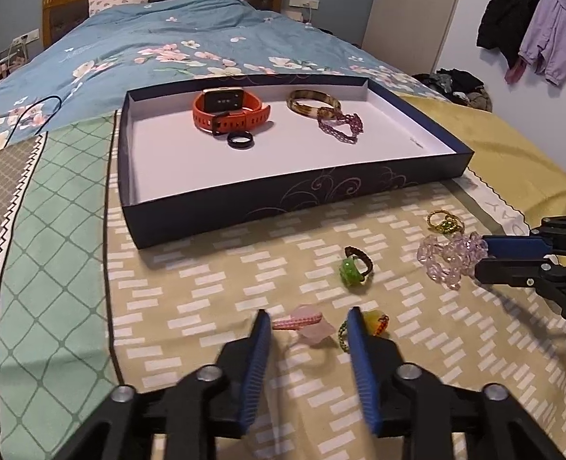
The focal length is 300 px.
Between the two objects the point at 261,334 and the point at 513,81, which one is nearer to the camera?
the point at 261,334

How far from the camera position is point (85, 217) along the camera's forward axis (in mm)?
166

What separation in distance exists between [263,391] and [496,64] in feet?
6.563

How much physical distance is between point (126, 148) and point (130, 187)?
0.030m

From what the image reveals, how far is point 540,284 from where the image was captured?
122 mm

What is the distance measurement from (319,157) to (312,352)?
164 millimetres

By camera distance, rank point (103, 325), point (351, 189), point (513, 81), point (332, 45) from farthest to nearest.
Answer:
1. point (513, 81)
2. point (332, 45)
3. point (351, 189)
4. point (103, 325)

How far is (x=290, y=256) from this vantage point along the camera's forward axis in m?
0.167

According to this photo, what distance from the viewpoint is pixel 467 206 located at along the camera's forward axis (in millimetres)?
227

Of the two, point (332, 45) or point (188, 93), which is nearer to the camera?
point (188, 93)

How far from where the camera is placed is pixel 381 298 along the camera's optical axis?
153 mm

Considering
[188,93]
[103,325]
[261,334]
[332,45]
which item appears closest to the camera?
[261,334]

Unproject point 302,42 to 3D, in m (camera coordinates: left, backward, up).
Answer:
(-0.064, -1.040, 0.774)

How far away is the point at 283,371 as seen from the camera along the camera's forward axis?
0.120 m

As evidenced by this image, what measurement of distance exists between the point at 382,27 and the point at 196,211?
8.819 feet

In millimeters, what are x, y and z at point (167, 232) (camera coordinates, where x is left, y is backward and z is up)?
(65, -157, -1)

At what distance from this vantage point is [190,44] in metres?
0.751

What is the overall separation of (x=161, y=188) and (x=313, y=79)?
0.235 m

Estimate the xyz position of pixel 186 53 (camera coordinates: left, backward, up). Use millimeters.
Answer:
(271, -668, 477)

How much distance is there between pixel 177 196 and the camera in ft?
0.469

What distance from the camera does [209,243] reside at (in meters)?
0.166

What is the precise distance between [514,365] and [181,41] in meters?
1.024
